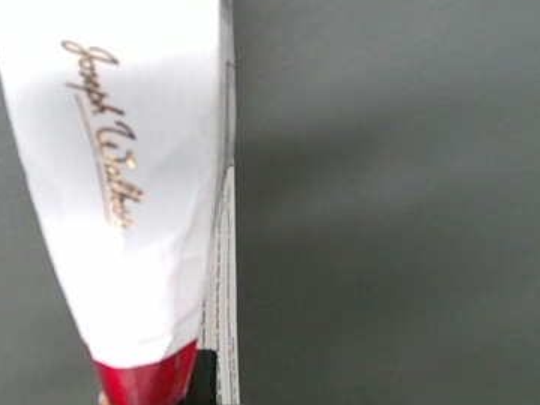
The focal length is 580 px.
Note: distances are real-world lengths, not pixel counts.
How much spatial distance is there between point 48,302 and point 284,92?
14.4cm

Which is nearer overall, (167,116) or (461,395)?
(167,116)

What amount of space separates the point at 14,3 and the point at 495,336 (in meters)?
0.253

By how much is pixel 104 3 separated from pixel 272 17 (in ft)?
0.548

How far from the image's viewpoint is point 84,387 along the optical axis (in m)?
0.274

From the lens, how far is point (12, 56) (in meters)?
0.081

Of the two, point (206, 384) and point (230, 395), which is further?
point (230, 395)

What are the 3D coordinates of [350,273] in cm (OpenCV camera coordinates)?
(3.5, 3.1, 26.3)

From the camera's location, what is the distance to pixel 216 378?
14.7 centimetres

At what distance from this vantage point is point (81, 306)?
0.092 metres

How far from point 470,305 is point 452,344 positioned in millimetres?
20

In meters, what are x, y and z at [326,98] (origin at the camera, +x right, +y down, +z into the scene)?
(0.023, -0.044, 0.246)

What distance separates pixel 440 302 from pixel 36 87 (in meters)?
0.224

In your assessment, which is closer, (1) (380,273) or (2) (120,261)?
(2) (120,261)

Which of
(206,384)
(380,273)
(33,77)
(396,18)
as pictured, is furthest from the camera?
(380,273)

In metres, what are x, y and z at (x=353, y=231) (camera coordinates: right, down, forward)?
(0.036, 0.013, 0.259)

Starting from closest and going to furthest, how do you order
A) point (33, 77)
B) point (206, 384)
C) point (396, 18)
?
point (33, 77) < point (206, 384) < point (396, 18)

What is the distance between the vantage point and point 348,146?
0.823ft

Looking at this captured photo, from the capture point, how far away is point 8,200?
0.252m

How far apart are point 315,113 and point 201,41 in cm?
16.7

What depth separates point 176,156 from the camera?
88 millimetres

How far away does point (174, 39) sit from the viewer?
0.272 ft

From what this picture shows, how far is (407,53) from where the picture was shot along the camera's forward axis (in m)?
0.244
